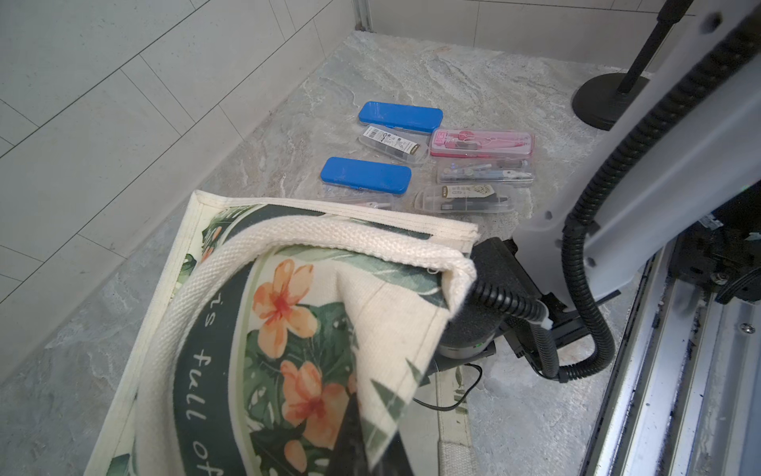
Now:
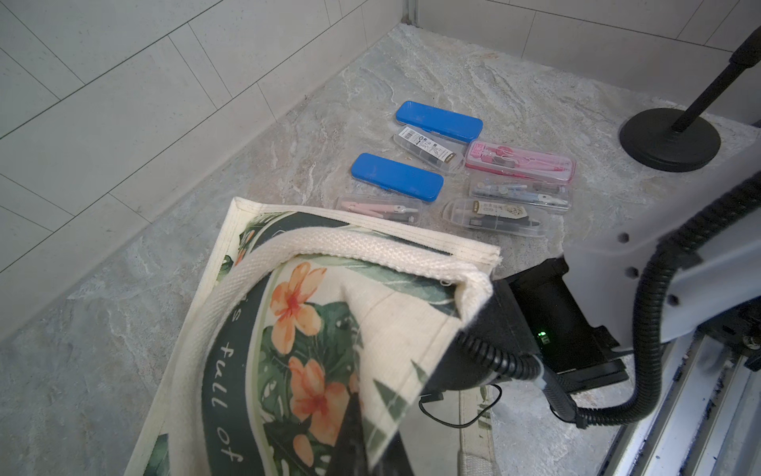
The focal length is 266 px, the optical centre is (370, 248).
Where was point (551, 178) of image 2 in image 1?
[513, 154]
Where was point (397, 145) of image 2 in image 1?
[363, 145]
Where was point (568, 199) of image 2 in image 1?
[532, 171]
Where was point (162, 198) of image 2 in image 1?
[135, 232]
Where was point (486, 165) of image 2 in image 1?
[451, 151]
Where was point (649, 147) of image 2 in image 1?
[601, 111]
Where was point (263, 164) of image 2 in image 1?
[233, 183]
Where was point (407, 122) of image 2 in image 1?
[370, 122]
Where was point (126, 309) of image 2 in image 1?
[107, 349]
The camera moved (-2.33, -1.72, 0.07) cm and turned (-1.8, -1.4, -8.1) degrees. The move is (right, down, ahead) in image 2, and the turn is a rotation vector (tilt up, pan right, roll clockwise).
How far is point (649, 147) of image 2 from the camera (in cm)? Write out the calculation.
In image 1: (601, 111)
Lens distortion: small, but non-square pixels can throw off triangulation
Depth by eye ≈ 39.7 cm
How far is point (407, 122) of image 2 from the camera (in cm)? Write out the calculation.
In image 1: (370, 122)
Lens distortion: small, but non-square pixels can throw off triangulation
Depth by eye ≈ 51.0 cm
